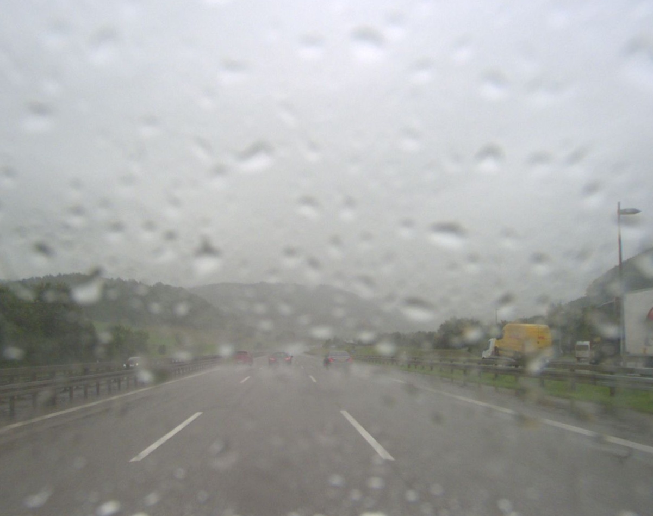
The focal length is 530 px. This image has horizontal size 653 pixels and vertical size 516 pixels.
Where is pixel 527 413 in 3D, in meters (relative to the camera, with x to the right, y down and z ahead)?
(4.45, 3.52, 11.92)

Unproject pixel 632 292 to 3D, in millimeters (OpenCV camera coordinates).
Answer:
(13761, 1817, 25543)

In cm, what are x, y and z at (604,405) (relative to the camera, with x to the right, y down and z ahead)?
(701, 379, 1374)

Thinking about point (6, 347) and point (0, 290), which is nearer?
point (0, 290)

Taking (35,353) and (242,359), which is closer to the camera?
(242,359)

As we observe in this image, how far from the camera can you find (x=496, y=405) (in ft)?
44.3

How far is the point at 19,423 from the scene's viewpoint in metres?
10.6

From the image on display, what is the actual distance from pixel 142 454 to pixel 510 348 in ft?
115

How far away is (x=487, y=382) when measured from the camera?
21.5 metres

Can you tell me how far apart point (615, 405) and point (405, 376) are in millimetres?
25321

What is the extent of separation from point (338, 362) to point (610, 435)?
91.1ft

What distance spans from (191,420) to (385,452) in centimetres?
539

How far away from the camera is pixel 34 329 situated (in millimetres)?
59508

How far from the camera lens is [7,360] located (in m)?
52.3

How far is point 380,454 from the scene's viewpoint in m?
7.30

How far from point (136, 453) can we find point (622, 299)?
25007 millimetres

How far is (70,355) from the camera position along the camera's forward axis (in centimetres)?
6829

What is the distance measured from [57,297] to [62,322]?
12.8ft

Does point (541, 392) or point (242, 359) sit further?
point (242, 359)

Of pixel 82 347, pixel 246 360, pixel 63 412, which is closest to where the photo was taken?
pixel 63 412

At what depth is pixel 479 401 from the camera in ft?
48.6

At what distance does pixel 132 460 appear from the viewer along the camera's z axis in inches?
267

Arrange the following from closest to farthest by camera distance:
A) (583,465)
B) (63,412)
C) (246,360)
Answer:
(583,465) < (63,412) < (246,360)
